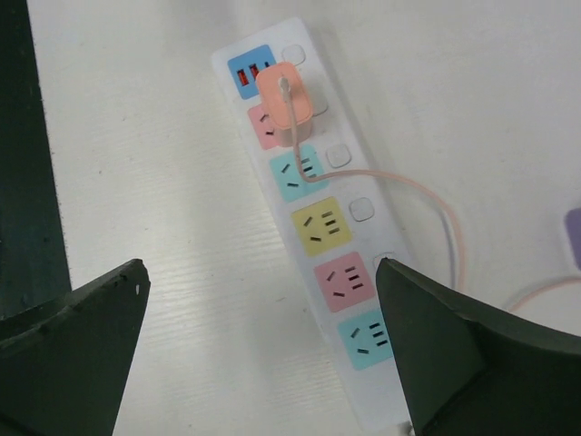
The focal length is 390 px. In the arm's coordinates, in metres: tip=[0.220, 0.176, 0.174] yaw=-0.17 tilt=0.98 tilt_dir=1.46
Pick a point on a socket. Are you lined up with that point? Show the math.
Socket: pixel (341, 274)
Where the gripper would land if it went straight down: (281, 258)
Offset right in the picture: about 0.042 m
Offset up in the picture: about -0.011 m
Picture right, in the arm's axes = (cos(yaw), sin(yaw)) = (cos(-0.17), sin(-0.17)) = (0.986, -0.169)
Picture up, in the arm's axes = (-sin(yaw), cos(yaw)) = (0.169, 0.986)
Move = offset right * picture right + offset up * picture up = 0.042 * (0.986, -0.169) + (-0.011) * (0.169, 0.986) = (0.040, -0.018) m
Target = tip + move = (0.220, 0.176) + (0.040, -0.018) = (0.260, 0.158) m
Length of the move = sqrt(0.040^2 + (-0.018)^2) = 0.044 m
Lined up (within 0.02 m)? 0.044 >= 0.02, so no
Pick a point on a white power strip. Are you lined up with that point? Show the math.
White power strip: pixel (337, 224)
Where the gripper would land if it went straight down: (281, 258)
Offset right in the picture: about 0.040 m
Offset up in the picture: about 0.023 m
Picture right, in the arm's axes = (cos(yaw), sin(yaw)) = (cos(-0.17), sin(-0.17)) = (0.986, -0.169)
Picture up, in the arm's axes = (-sin(yaw), cos(yaw)) = (0.169, 0.986)
Move = offset right * picture right + offset up * picture up = 0.040 * (0.986, -0.169) + 0.023 * (0.169, 0.986) = (0.043, 0.016) m
Target = tip + move = (0.220, 0.176) + (0.043, 0.016) = (0.263, 0.192) m
Length of the move = sqrt(0.043^2 + 0.016^2) = 0.046 m
Lined up (within 0.02 m)? 0.046 >= 0.02, so no
